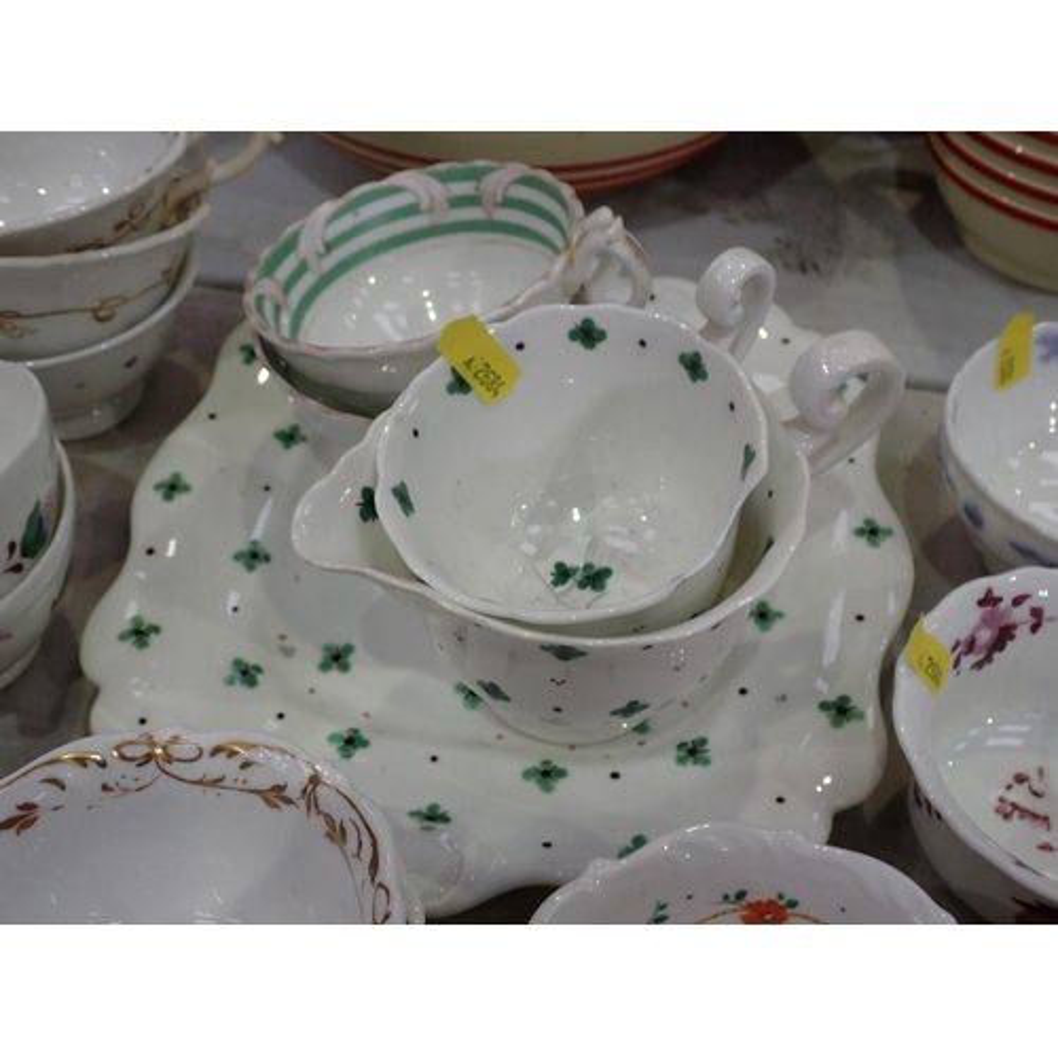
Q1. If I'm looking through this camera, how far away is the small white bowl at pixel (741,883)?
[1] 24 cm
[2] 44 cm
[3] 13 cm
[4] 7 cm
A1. 2

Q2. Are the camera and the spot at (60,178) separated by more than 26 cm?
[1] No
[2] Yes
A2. 2

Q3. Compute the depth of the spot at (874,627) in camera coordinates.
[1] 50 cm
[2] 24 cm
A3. 1

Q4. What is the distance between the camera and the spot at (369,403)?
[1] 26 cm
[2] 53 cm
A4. 2

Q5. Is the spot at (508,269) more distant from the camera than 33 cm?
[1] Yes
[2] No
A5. 1

